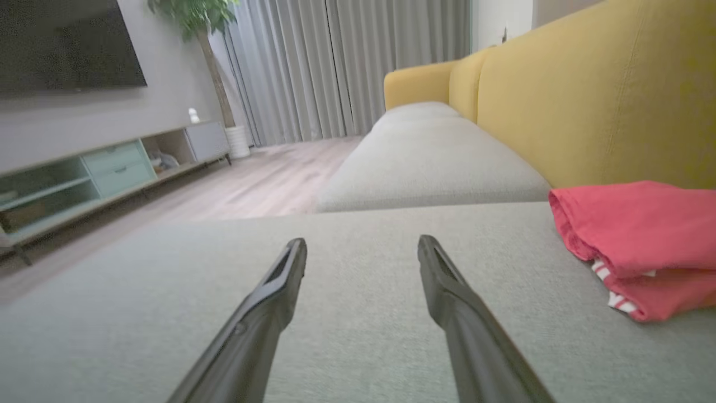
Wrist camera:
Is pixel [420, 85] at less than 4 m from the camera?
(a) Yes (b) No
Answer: (a) Yes
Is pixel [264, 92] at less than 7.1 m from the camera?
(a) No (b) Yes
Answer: (b) Yes
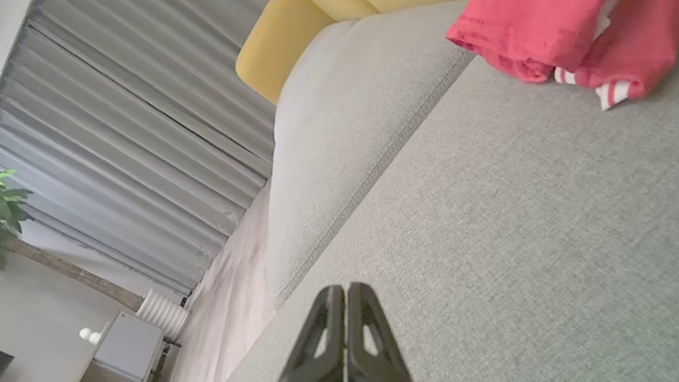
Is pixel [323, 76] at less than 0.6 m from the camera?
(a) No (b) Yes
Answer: (a) No
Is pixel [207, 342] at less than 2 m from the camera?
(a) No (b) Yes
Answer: (a) No
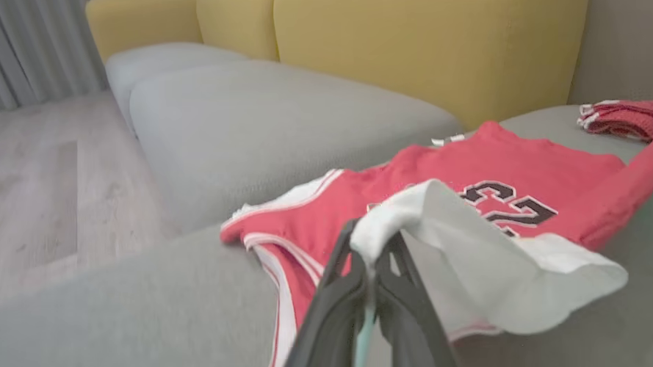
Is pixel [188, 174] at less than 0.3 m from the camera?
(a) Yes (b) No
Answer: (b) No
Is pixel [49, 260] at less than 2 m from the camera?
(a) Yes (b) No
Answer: (a) Yes
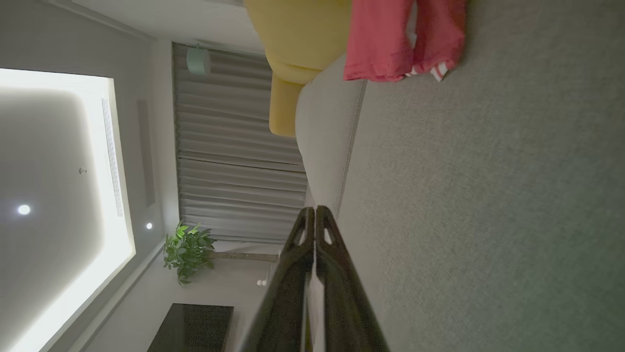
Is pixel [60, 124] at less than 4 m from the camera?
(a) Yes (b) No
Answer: (a) Yes
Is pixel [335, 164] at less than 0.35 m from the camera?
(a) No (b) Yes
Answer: (a) No
